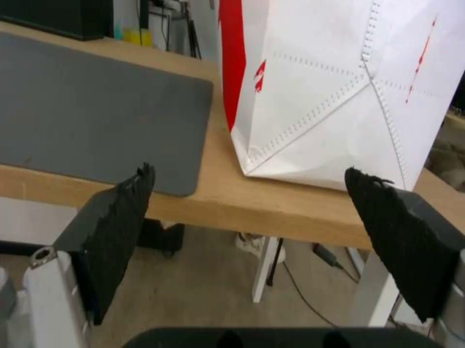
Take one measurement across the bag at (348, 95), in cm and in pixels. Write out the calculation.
Real size ~ 22.7 cm
Edges: (223, 95), (453, 95)
Size in the image = 453 - 223 = 230 px
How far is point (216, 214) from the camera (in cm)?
20.8
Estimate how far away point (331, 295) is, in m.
1.233
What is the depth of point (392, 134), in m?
0.226
